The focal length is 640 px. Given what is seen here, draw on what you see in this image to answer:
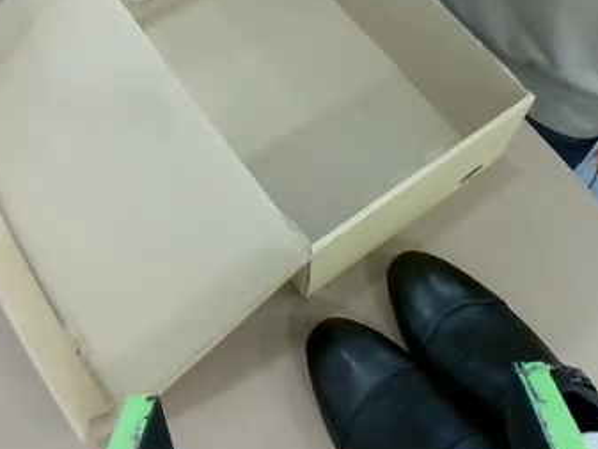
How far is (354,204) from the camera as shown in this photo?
1.812 feet

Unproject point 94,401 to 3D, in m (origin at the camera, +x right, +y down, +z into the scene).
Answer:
(-0.160, 0.139, 0.477)

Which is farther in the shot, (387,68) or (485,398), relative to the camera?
(387,68)

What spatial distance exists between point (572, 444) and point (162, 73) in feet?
1.361

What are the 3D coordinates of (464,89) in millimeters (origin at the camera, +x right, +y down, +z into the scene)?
(141, -115, 532)

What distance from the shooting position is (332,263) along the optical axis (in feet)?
1.546

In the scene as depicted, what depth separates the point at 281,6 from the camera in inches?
24.69

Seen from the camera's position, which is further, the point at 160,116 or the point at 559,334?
the point at 559,334

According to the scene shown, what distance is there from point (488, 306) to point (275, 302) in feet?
0.553

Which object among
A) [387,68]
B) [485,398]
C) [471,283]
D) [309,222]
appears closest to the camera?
[485,398]

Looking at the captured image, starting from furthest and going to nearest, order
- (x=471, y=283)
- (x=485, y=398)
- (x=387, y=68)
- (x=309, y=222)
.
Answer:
1. (x=387, y=68)
2. (x=309, y=222)
3. (x=471, y=283)
4. (x=485, y=398)

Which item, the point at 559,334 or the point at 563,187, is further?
the point at 563,187

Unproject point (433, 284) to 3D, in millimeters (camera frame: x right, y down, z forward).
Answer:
(104, 47, 491)

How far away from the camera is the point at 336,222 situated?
547 millimetres

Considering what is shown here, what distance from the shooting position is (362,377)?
457 mm

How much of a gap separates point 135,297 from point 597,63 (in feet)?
1.633

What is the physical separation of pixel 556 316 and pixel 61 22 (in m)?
0.492

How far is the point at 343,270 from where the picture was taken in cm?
52.9

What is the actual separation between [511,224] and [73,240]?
0.371 metres

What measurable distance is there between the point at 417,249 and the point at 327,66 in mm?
197

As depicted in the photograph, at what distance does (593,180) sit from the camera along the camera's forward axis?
5.150ft

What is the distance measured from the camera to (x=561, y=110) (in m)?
0.714

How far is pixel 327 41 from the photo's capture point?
2.007ft
